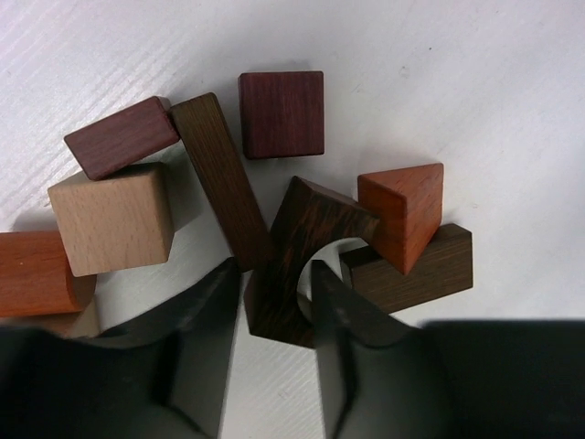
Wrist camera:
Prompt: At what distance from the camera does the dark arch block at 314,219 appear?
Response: 12.4 cm

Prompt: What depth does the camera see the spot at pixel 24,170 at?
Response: 12.5 cm

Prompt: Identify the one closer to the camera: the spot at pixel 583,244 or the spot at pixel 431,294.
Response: the spot at pixel 431,294

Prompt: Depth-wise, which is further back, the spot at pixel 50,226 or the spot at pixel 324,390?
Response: the spot at pixel 50,226

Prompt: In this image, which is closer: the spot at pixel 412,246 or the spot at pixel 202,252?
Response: the spot at pixel 412,246

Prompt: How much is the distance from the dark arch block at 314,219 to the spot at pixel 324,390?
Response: 5.5 cm

